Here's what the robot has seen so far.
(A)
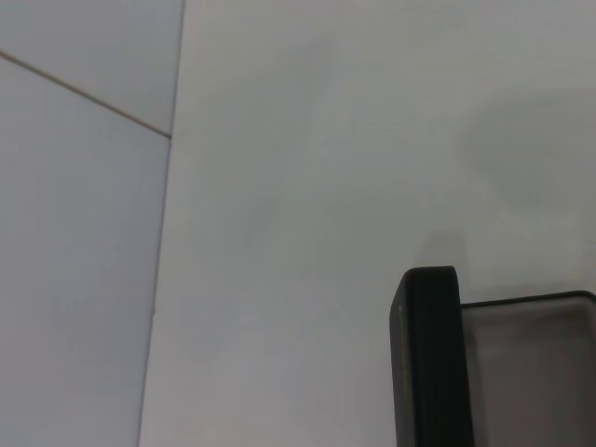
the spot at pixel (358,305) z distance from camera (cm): 32
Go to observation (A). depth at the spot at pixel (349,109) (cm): 36
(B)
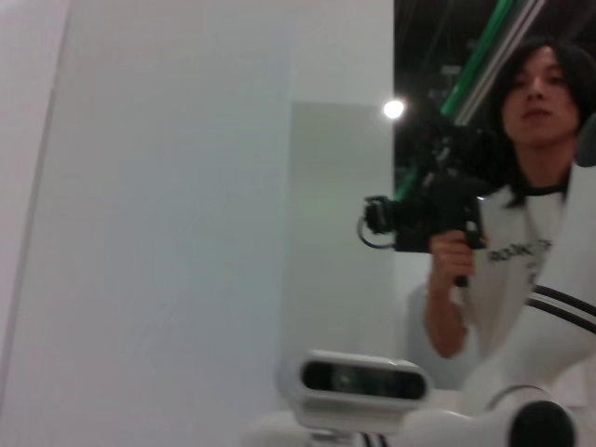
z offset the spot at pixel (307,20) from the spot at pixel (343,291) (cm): 34
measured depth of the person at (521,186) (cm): 111
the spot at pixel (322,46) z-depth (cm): 206
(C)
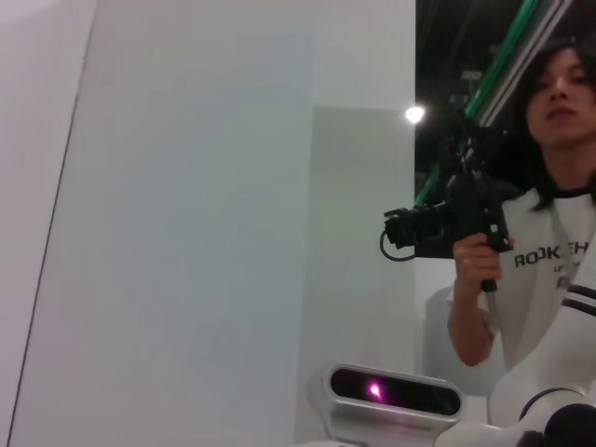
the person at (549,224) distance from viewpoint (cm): 105
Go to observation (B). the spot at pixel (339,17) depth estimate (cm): 212
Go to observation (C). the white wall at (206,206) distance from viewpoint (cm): 89
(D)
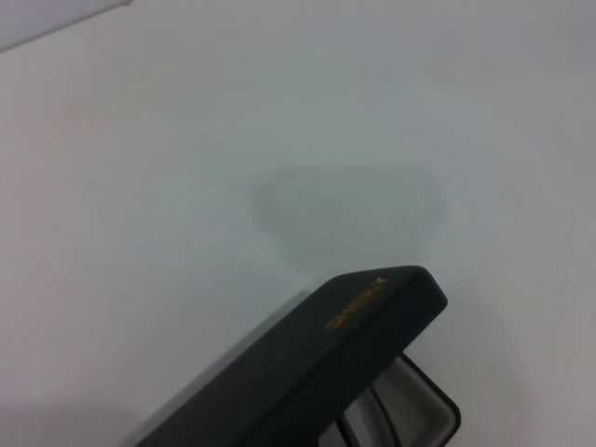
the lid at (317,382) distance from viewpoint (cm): 17
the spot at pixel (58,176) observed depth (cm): 28
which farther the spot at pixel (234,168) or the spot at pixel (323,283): spot at pixel (234,168)
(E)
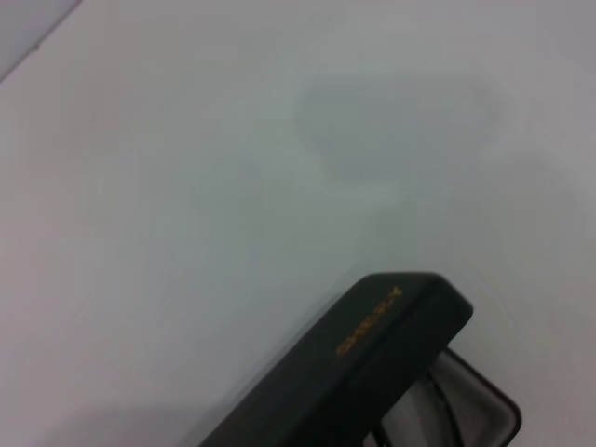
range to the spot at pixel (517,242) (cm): 26
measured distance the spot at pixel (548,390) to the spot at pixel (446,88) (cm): 15
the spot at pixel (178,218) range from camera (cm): 28
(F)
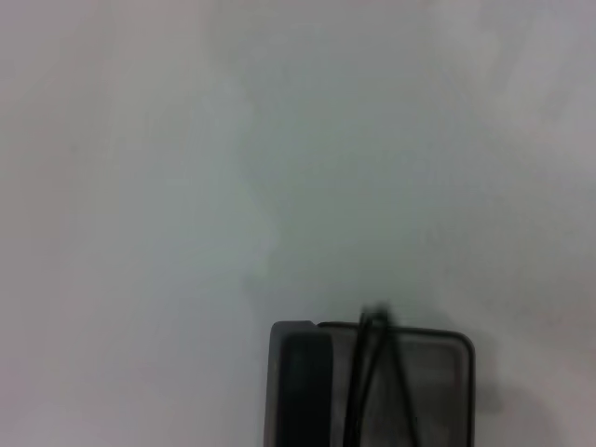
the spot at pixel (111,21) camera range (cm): 33
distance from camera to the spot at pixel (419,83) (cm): 26
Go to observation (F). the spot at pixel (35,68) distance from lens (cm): 35
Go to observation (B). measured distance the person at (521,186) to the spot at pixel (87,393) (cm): 85
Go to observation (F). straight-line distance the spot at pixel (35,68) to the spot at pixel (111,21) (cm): 6
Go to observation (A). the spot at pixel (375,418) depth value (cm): 29
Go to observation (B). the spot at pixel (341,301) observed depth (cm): 173
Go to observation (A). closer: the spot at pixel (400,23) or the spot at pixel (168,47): spot at pixel (400,23)
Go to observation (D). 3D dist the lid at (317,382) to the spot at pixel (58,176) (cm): 18
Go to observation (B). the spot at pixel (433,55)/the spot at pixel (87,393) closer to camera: spot at pixel (87,393)
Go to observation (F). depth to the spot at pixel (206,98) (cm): 30
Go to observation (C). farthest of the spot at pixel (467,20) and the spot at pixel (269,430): spot at pixel (467,20)
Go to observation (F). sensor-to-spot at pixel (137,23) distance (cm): 32
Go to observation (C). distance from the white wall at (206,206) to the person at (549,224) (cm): 63
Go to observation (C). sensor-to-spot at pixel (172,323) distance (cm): 83
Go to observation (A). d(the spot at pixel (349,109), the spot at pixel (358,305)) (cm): 13
